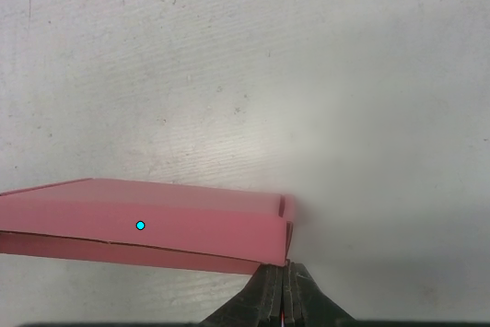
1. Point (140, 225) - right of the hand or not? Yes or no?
No
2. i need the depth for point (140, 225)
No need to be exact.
0.14 m
